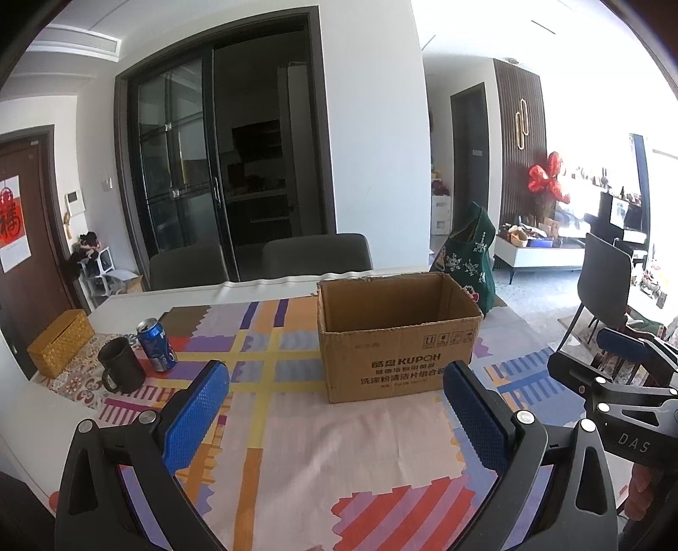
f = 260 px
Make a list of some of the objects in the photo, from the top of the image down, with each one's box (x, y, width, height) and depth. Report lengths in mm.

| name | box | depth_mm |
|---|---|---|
| green snowflake bag | [430, 202, 65, 112] | 513 |
| cardboard box | [544, 217, 17, 21] | 1953 |
| gray chair | [263, 234, 109, 45] | 872 |
| gray chair | [150, 243, 78, 48] | 927 |
| cardboard box | [318, 273, 164, 130] | 325 |
| cardboard box | [124, 276, 20, 18] | 1544 |
| blue soda can | [136, 318, 41, 54] | 422 |

